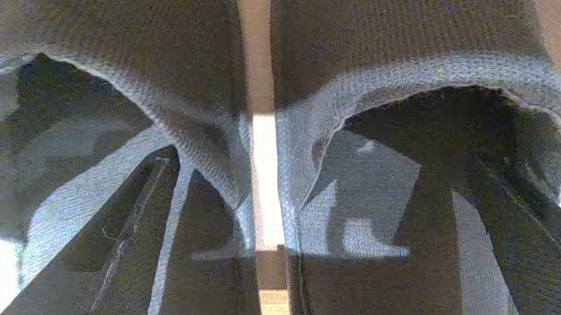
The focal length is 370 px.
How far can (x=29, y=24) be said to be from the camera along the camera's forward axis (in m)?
0.092

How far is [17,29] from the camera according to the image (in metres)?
0.091

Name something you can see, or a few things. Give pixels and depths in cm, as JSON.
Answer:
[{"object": "slippers", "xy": [204, 63], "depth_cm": 13.2}]

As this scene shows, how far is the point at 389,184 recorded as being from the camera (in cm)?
13.0

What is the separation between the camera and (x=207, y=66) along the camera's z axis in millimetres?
134

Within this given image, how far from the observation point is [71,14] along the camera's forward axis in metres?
0.097
